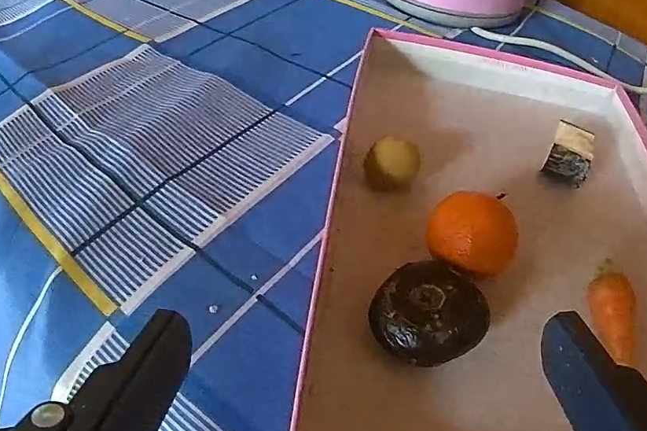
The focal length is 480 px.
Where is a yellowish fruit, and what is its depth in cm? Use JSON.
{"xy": [392, 164], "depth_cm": 23.1}
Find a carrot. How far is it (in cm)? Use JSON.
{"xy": [611, 296], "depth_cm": 19.0}
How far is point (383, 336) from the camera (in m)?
0.167
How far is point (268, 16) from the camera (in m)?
0.372
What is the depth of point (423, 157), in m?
0.264
